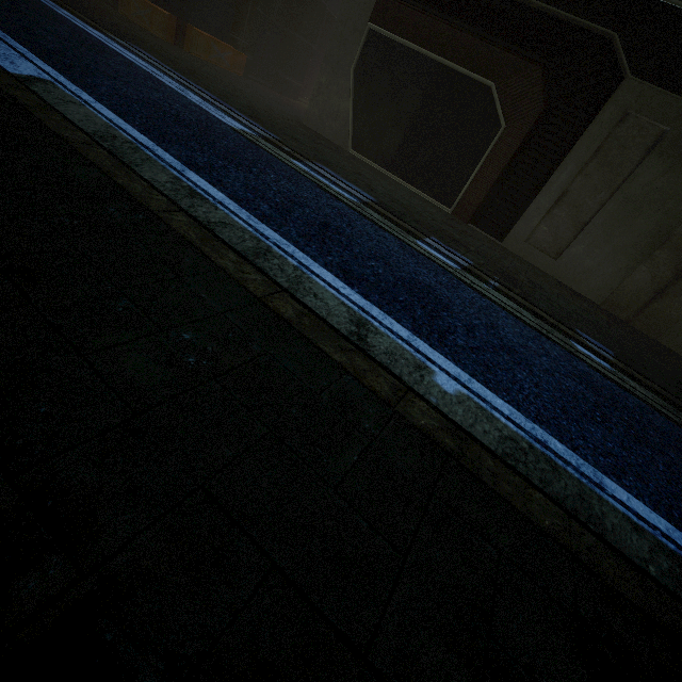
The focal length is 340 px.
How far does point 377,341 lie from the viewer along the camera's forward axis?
2824 millimetres

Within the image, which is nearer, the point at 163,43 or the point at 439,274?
the point at 439,274

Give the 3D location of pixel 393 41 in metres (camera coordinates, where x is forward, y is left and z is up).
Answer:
(10.02, -1.55, 8.82)

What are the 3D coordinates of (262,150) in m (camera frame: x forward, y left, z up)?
(6.34, 1.46, 3.54)

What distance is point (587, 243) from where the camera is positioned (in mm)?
9164

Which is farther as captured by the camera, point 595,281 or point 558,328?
point 595,281

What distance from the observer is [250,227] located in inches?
137

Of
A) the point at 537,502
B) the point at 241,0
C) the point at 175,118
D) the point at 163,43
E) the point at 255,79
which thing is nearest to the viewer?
the point at 537,502

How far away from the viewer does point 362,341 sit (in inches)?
109

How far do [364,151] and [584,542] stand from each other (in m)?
12.1

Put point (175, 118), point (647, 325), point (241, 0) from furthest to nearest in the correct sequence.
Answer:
point (241, 0) → point (647, 325) → point (175, 118)

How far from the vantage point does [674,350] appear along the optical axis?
895 centimetres

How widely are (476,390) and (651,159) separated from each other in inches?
369

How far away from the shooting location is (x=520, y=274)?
7.81m

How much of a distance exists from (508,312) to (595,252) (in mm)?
6163

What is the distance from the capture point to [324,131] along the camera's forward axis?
1184cm

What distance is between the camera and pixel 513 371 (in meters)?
3.54

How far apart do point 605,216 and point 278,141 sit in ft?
27.6

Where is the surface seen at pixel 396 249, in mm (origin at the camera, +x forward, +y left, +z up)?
(5145, -844, 1375)

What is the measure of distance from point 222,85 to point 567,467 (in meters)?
13.0

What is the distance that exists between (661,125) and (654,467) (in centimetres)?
883

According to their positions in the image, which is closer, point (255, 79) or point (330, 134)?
point (330, 134)

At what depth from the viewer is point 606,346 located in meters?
6.00
